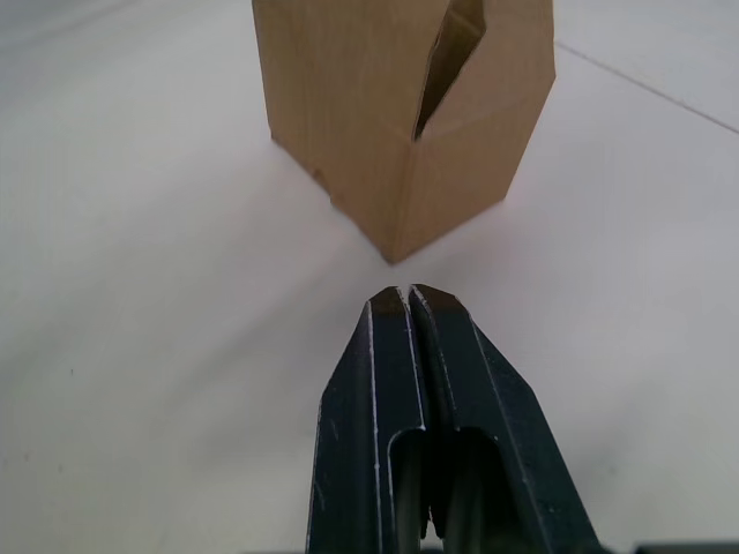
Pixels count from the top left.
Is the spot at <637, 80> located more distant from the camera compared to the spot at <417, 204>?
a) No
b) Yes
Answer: b) Yes
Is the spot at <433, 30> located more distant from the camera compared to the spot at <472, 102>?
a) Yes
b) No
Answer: b) No
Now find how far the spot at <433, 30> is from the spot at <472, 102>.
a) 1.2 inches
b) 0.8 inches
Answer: a) 1.2 inches
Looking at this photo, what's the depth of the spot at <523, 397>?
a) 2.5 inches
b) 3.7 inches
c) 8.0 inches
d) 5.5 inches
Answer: a) 2.5 inches
